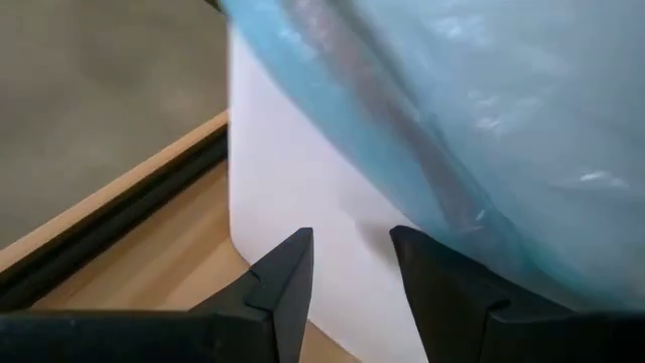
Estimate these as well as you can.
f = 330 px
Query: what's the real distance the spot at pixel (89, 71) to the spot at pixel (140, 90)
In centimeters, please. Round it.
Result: The distance of the spot at pixel (89, 71) from the spot at pixel (140, 90) is about 19cm.
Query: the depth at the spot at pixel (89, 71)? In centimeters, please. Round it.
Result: The depth of the spot at pixel (89, 71) is 121cm.
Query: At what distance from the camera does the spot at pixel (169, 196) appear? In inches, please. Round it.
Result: In this image, the depth of the spot at pixel (169, 196) is roughly 10in.
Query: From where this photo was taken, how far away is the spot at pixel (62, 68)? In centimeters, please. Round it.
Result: Seen from the camera, the spot at pixel (62, 68) lies at a depth of 118cm.
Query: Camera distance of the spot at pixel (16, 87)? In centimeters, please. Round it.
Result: Looking through the camera, the spot at pixel (16, 87) is about 109cm away.
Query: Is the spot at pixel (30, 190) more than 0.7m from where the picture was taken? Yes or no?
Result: Yes.
